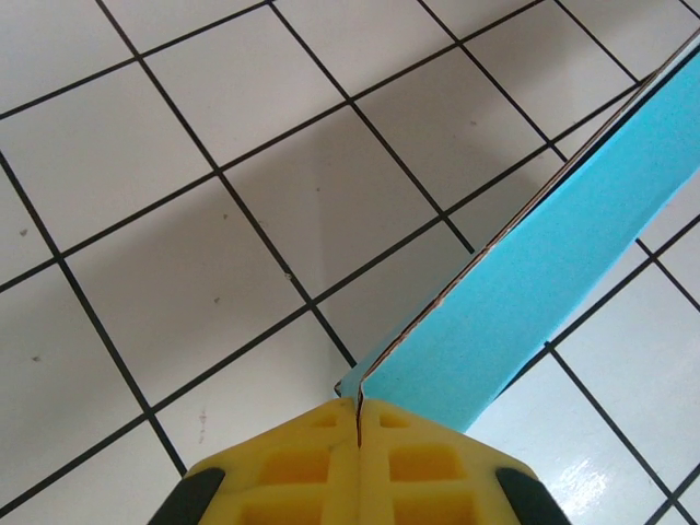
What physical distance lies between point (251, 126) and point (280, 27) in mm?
84

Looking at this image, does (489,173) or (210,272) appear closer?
(210,272)

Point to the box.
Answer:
(547, 273)

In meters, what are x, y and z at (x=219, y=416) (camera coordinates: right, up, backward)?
(-0.066, -0.078, -0.221)

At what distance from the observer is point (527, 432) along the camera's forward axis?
0.774 feet

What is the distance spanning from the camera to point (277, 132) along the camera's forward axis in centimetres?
27.6

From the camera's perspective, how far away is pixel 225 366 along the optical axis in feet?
0.752

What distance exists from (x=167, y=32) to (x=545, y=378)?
32.7 centimetres

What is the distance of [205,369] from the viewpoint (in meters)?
0.228

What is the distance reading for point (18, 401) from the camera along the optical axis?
0.213 metres

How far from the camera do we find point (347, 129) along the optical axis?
282 millimetres

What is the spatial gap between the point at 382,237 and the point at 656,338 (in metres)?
0.179

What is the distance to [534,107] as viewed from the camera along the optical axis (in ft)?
1.002

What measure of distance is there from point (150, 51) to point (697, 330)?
39.3 cm

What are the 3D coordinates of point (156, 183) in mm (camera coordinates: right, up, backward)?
(-114, 49, -256)

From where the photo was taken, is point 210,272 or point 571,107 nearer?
point 210,272

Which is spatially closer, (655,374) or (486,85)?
(655,374)

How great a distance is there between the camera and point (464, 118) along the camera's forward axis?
11.63 inches
